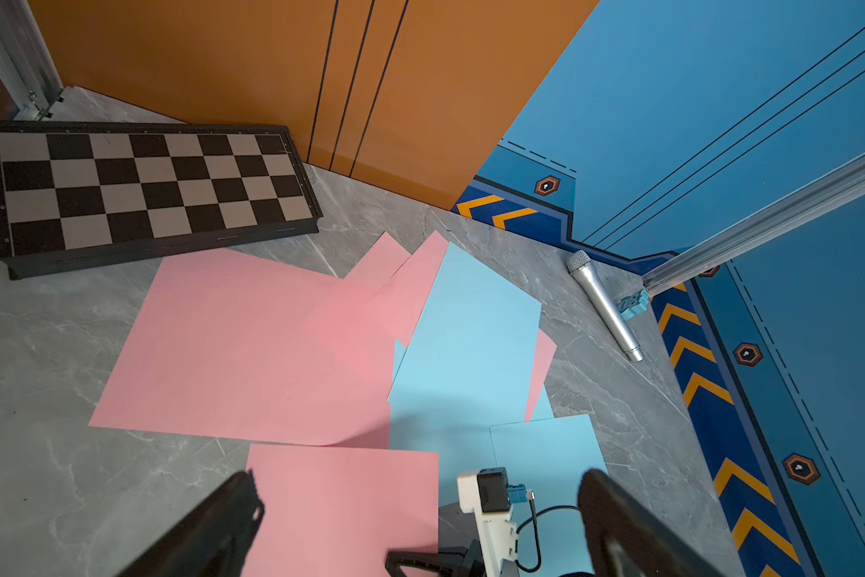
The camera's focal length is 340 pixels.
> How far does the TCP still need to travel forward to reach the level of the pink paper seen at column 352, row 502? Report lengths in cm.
16.5 cm
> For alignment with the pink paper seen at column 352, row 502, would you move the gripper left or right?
left
